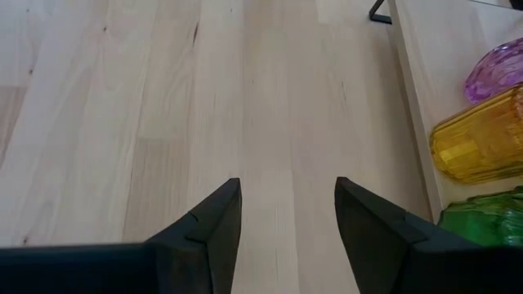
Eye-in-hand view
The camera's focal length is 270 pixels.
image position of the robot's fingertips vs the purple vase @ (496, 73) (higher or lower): Lower
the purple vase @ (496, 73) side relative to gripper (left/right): Right
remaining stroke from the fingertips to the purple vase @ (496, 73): 15 cm
